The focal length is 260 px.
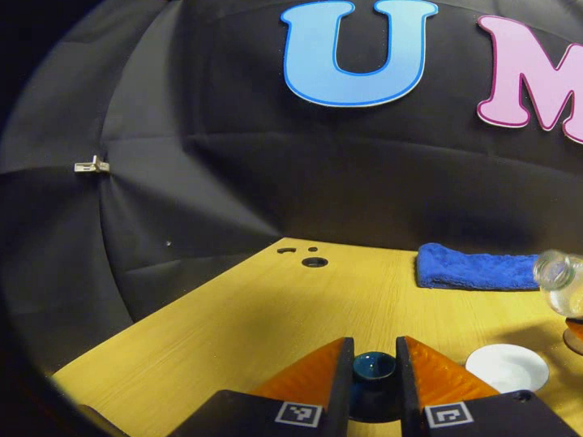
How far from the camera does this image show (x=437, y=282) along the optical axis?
0.391m

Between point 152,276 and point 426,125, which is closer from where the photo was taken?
point 426,125

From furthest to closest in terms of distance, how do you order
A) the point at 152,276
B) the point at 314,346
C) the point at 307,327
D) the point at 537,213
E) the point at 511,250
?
1. the point at 152,276
2. the point at 511,250
3. the point at 537,213
4. the point at 307,327
5. the point at 314,346

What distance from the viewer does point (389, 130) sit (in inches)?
18.06

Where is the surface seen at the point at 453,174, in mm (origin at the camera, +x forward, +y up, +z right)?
(438, 105, 323)

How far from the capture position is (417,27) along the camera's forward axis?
13.23 inches

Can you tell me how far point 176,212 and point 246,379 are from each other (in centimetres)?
55.1

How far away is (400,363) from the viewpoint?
9.9 centimetres

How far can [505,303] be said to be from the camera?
11.26 inches

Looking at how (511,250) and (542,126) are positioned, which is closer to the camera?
(542,126)

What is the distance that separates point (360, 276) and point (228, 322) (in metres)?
0.268

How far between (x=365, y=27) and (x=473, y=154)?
0.388m

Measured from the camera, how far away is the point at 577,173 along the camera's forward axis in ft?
0.924

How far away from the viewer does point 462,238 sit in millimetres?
480

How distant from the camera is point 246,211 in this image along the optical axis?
688mm

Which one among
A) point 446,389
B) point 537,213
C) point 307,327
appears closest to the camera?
point 446,389

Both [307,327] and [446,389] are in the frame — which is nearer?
[446,389]

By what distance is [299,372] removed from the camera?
10.1 cm

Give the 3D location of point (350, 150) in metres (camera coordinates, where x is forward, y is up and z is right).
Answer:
(0.511, 0.163, 0.118)

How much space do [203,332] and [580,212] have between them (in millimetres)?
797

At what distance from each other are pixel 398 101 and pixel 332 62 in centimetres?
16.6

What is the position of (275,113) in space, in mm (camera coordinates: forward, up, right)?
(527, 260, -49)

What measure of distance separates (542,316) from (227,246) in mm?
748
